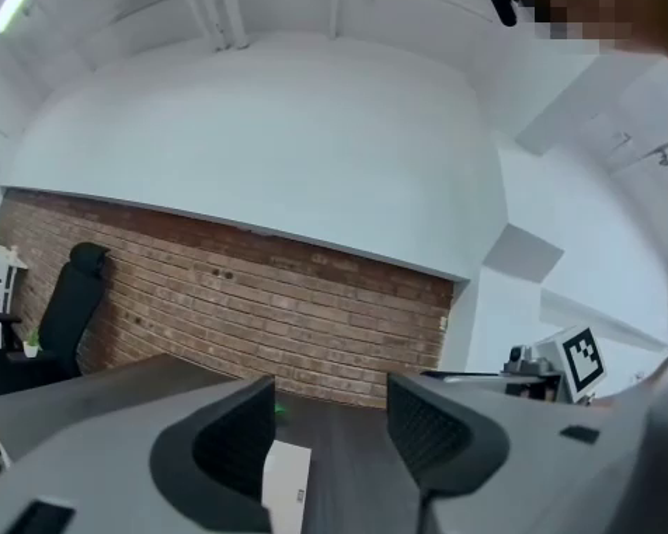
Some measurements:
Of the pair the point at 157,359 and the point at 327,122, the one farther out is the point at 327,122.
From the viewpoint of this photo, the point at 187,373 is 71cm away.
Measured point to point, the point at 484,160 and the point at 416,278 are 69cm apart.
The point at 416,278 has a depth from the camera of 97cm.
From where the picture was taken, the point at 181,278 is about 90cm away.
